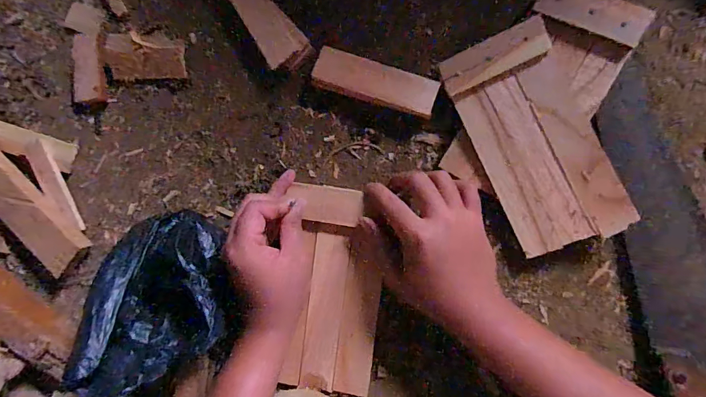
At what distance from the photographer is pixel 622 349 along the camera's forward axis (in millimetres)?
382

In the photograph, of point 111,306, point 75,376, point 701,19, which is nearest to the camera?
point 75,376

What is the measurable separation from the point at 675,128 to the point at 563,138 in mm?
110

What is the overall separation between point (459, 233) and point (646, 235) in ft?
0.607

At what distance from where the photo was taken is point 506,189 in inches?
15.36

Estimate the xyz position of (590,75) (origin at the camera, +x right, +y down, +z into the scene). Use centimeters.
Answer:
(22.0, -11.4, 37.5)

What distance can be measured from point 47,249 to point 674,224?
640mm

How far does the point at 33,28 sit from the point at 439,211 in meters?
0.507

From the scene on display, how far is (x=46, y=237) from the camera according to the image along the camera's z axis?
422 mm

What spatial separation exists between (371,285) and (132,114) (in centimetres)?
33.8

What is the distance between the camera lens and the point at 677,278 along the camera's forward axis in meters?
0.375

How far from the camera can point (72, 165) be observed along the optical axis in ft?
1.467

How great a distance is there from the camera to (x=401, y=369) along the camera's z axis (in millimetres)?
407

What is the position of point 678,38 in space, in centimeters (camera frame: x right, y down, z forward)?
(30.2, -14.8, 37.8)

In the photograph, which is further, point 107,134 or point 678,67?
point 107,134

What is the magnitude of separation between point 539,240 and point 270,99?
31.2cm

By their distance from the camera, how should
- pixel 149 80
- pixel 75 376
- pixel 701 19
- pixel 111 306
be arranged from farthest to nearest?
pixel 149 80
pixel 701 19
pixel 111 306
pixel 75 376

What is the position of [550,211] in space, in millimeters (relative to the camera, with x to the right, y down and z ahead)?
(186, 12, 381)

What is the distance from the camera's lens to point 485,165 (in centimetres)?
39.4

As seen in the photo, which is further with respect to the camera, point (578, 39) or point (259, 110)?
point (259, 110)

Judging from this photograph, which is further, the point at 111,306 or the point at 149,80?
the point at 149,80

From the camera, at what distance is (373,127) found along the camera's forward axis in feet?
1.381

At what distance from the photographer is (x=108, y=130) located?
453mm
